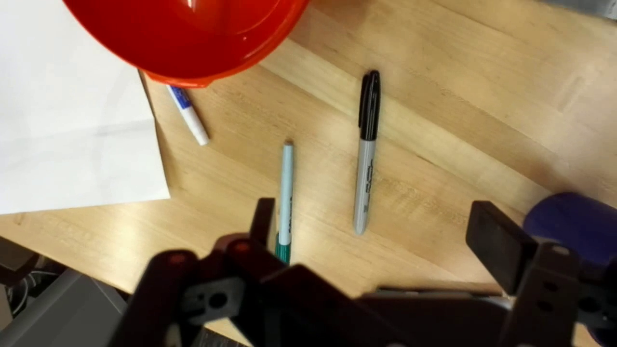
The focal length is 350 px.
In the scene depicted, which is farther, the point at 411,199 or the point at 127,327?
the point at 411,199

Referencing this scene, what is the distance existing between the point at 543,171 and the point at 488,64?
10.2 cm

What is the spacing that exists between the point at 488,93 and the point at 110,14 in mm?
259

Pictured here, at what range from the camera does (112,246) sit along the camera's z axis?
33.1cm

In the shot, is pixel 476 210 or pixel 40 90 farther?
pixel 40 90

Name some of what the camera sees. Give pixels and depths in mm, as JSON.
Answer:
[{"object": "green marker", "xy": [285, 193], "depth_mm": 286}, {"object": "black-capped marker", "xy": [367, 154], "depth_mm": 269}]

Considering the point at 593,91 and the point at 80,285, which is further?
the point at 80,285

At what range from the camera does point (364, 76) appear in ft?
0.842

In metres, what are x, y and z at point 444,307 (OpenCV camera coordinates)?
(0.035, 0.034, 0.091)

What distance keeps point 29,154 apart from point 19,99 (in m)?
0.047

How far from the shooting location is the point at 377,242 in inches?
12.42

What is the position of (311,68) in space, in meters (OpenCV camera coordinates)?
(0.001, -0.077, 0.258)

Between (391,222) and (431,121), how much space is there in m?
0.093

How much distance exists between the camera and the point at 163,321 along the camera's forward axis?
3.22 inches

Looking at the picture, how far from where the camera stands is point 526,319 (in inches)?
3.02

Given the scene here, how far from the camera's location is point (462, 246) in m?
0.314

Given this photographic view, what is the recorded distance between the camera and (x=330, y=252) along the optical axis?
0.321 meters

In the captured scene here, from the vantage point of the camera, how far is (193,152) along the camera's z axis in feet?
0.943
